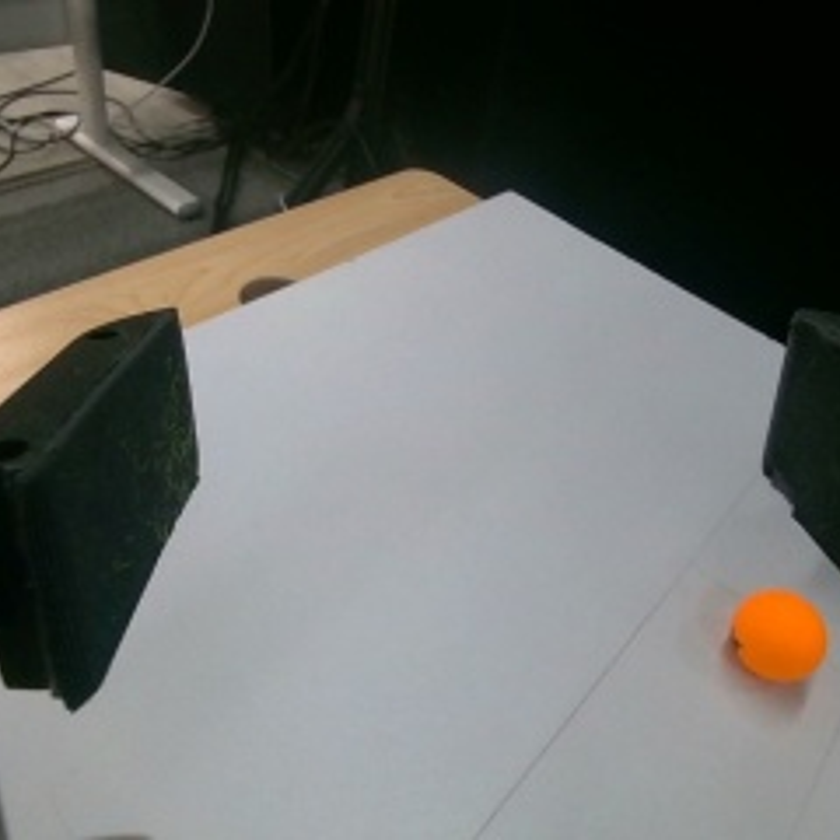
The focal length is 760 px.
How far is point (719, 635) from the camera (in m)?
0.36
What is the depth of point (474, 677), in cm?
32.1
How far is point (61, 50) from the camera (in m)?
2.33
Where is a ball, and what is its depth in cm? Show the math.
Position in the image: (782, 635)
Edge pixels: (729, 638), (827, 638)
Size in pixels = 827 − 729 = 98 px
Actual size ≈ 4.0 cm
Depth = focal length × actual size / size in pixels = 760 × 4.0 / 98 = 31.0 cm
